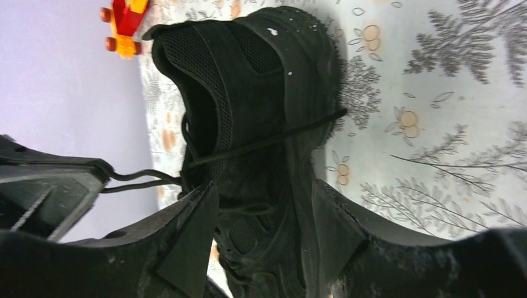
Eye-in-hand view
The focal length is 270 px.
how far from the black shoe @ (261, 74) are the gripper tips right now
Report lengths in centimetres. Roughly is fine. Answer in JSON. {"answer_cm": 6}
